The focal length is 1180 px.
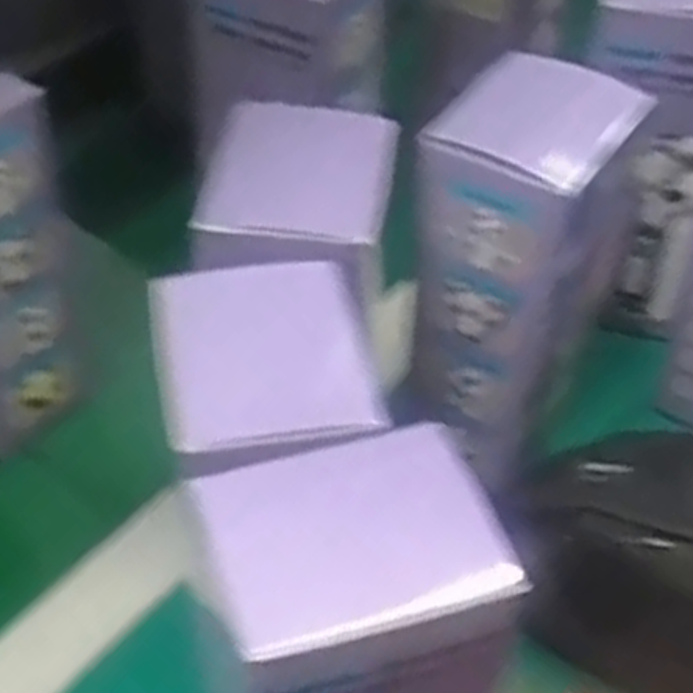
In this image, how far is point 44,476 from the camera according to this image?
0.603m

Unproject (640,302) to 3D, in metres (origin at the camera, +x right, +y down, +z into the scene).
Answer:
(0.161, -0.024, 0.659)

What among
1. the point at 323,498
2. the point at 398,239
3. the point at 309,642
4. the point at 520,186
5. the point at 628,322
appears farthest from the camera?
the point at 628,322

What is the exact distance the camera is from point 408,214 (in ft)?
1.682

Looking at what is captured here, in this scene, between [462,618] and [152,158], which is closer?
[462,618]

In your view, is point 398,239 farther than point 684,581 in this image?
Yes

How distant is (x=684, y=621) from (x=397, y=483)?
181 mm

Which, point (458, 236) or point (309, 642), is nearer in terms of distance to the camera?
point (309, 642)

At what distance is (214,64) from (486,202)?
21.0 centimetres

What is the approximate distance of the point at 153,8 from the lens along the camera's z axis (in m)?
0.758

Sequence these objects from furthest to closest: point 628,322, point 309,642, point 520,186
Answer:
point 628,322
point 520,186
point 309,642

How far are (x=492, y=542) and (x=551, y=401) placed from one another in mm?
229

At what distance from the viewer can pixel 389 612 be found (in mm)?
315

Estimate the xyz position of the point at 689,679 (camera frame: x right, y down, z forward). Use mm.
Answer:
(133, 130, 468)

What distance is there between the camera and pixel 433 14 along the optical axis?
707 mm

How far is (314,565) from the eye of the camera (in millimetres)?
326

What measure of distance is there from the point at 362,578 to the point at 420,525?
2.4cm

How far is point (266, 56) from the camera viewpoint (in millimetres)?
602

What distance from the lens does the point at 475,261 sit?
49.1cm

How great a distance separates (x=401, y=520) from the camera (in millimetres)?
337

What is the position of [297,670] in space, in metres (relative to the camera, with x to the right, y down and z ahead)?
(-0.013, 0.086, 0.311)

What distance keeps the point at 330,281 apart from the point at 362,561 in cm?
11.4

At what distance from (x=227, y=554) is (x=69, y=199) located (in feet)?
1.723
